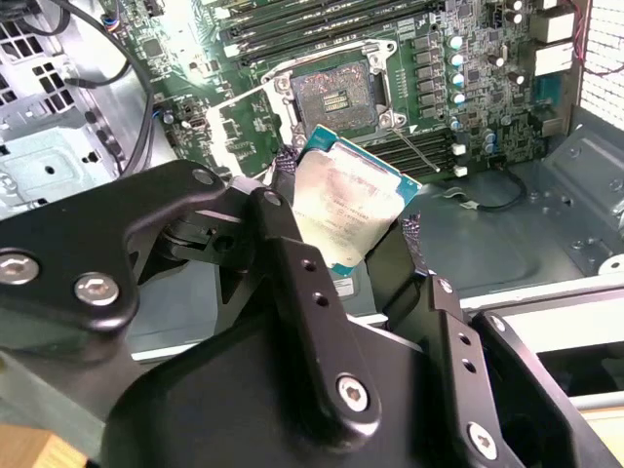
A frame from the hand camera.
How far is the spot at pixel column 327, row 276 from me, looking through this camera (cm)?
about 8.6 cm
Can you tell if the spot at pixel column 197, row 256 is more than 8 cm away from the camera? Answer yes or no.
yes
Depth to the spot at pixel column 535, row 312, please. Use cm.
about 22.0 cm
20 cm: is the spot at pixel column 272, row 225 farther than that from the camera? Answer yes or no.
no
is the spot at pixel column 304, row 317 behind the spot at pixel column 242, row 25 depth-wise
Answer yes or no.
no
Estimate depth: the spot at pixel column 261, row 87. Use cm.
about 27.7 cm
